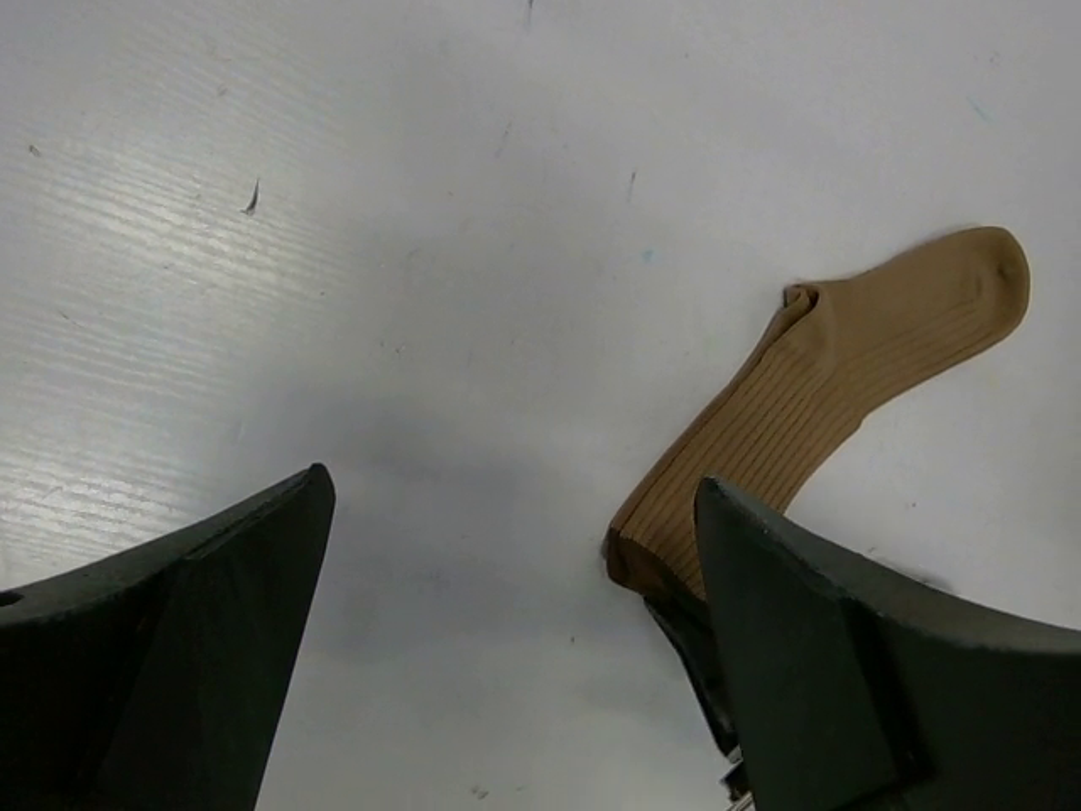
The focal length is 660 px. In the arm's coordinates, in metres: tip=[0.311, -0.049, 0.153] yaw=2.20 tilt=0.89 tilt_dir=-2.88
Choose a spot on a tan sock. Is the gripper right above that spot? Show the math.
Tan sock: pixel (847, 345)
Going straight down, the gripper lands at: (389, 429)
Error right in the picture ~ 0.248 m
Error up in the picture ~ 0.041 m
Picture right, in the arm's axes = (cos(yaw), sin(yaw)) = (cos(2.20), sin(2.20)) = (-0.589, 0.808)
Picture up, in the arm's axes = (-sin(yaw), cos(yaw)) = (-0.808, -0.589)
Move = error right * picture right + error up * picture up = 0.248 * (-0.589, 0.808) + 0.041 * (-0.808, -0.589) = (-0.179, 0.176) m
New position = tip + move = (0.311, -0.049) + (-0.179, 0.176) = (0.132, 0.127) m
Distance to move = sqrt((-0.179)**2 + 0.176**2) = 0.251 m
Lined up (within 0.02 m)? 0.251 >= 0.02, so no
